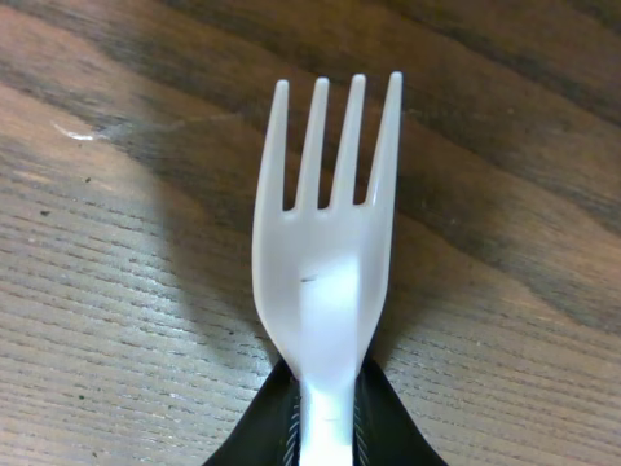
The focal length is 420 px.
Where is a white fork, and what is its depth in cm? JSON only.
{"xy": [320, 246], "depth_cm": 7.8}
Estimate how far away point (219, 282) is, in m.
0.085
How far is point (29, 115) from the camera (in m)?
0.071
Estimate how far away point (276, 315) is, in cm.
8.2
